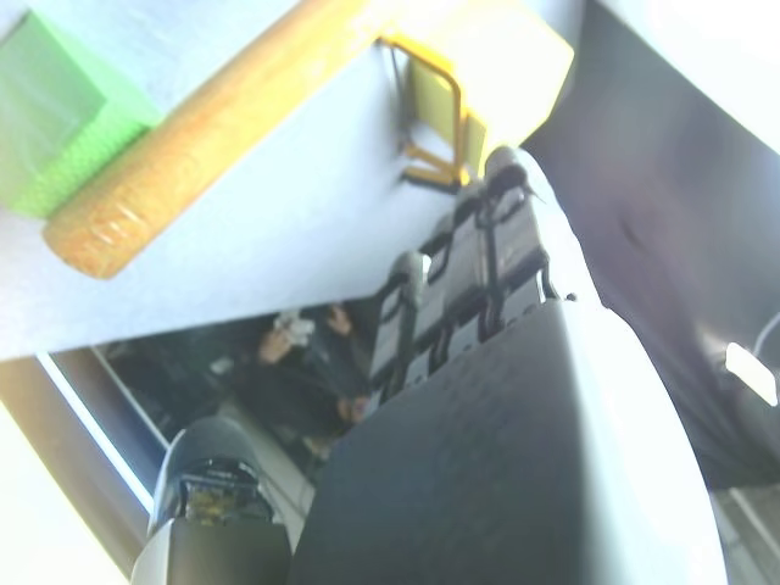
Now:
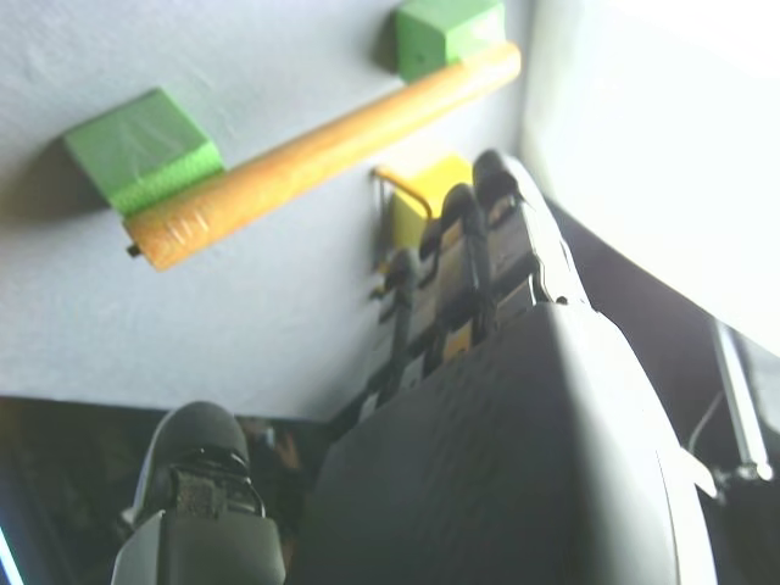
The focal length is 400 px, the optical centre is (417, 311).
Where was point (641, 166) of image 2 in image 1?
out of view
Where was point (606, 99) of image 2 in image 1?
out of view
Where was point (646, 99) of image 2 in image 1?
out of view
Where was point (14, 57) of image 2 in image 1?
out of view
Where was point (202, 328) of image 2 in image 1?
[215, 254]
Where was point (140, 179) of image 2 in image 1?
[39, 175]
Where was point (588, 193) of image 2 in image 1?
[685, 20]
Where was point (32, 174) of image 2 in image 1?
out of view
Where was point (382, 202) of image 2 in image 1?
[396, 74]
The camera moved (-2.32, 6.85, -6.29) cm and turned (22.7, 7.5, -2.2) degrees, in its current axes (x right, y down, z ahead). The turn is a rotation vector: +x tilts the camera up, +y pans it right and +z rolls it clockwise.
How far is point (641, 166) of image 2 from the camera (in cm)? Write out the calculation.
Same point in image 1: out of view, so can't triangulate
Depth by eye ~ 51.1 cm
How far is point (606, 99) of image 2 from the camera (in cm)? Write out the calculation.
Same point in image 1: out of view, so can't triangulate
Depth by eye ~ 48.6 cm
